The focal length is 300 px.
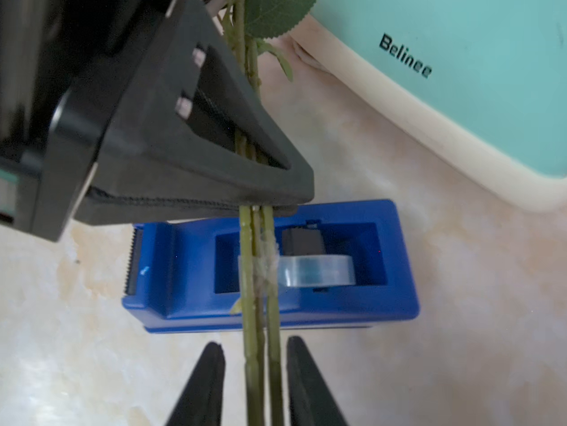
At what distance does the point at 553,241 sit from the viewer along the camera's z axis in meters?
0.256

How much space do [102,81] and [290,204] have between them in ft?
0.248

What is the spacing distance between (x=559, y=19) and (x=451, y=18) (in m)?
0.050

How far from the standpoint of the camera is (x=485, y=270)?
24.2 centimetres

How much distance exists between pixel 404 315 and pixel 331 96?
0.637 ft

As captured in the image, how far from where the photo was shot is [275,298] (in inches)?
4.08

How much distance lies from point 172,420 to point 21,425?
0.611 feet

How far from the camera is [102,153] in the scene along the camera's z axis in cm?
6.0

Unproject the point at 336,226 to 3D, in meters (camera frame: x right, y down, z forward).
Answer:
(0.028, 0.006, 0.172)

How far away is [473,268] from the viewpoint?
241 millimetres

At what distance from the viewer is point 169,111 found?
0.234 ft

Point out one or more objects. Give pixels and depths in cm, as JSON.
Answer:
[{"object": "blue dispenser", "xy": [394, 252], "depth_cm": 16.7}, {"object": "bouquet", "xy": [246, 230], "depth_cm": 10.9}]

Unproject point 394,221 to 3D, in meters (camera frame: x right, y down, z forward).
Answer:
(0.060, 0.003, 0.173)

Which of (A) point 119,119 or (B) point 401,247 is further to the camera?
(B) point 401,247

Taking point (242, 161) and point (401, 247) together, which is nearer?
point (242, 161)

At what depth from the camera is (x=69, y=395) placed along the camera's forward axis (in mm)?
183

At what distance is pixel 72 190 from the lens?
0.070 metres

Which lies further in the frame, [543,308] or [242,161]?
[543,308]
